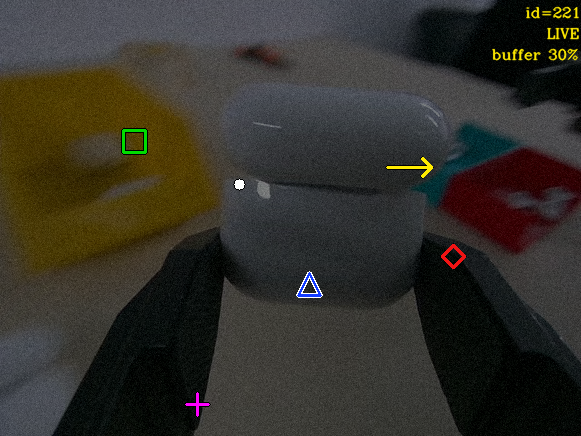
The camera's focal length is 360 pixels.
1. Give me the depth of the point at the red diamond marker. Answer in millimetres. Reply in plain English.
The point at the red diamond marker sits about 76 mm away.
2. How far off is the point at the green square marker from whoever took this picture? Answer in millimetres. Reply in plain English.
That's 320 mm.
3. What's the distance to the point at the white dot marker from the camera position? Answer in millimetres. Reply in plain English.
87 mm from the camera.
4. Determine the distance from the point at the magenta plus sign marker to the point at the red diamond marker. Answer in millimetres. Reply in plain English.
Roughly 61 mm.
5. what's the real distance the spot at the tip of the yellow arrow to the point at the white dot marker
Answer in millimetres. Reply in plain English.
I get 44 mm.
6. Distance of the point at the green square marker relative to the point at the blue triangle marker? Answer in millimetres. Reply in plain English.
Looks like 287 mm.
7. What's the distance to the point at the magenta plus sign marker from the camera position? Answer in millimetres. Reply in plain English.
It's 70 mm away.
